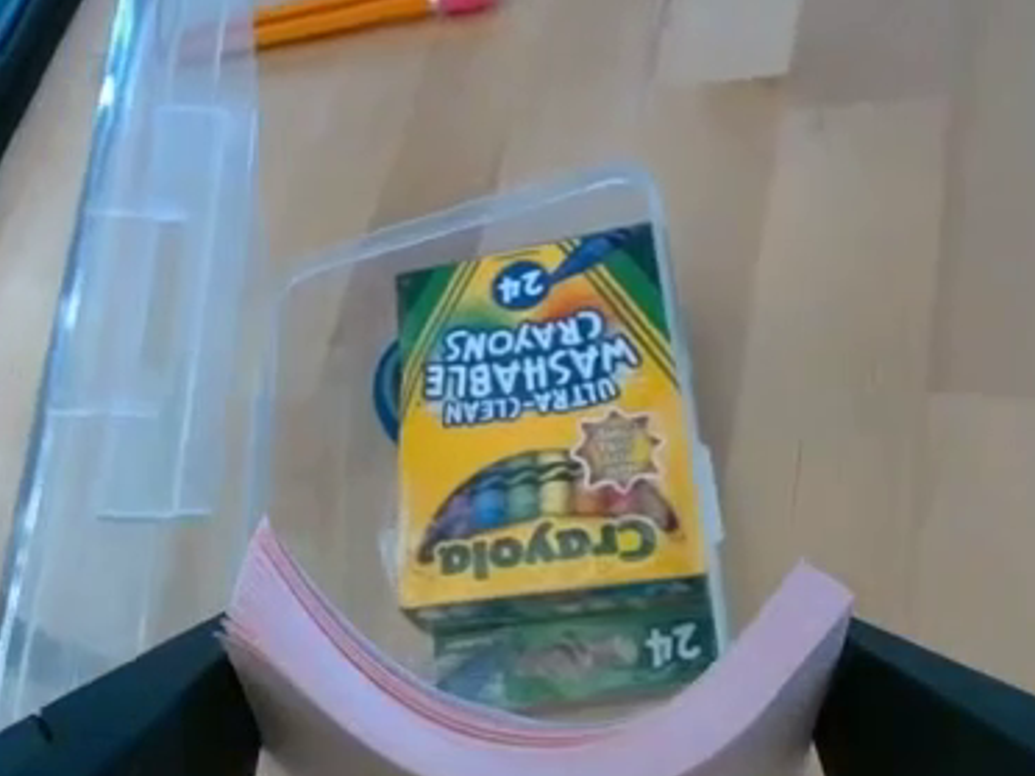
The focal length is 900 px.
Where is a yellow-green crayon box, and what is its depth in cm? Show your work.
Position in the image: (549, 499)
Edge pixels: (398, 440), (683, 412)
Apparent size = sqrt((683 - 398)^2 + (440 - 412)^2) = 286 px
Actual size ≈ 7.0 cm
Distance = focal length * actual size / apparent size = 900 * 7.0 / 286 = 22.0 cm
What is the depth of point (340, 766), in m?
0.089
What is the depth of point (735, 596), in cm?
22.4
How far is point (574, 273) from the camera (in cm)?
23.4
